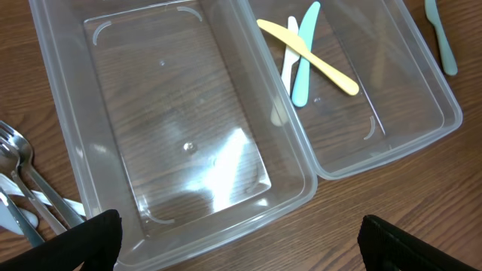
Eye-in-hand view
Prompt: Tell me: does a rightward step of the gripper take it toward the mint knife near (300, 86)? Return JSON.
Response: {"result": true}

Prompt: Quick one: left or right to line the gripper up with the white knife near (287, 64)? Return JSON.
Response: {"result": "right"}

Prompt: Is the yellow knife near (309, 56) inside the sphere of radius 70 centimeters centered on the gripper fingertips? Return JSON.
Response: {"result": true}

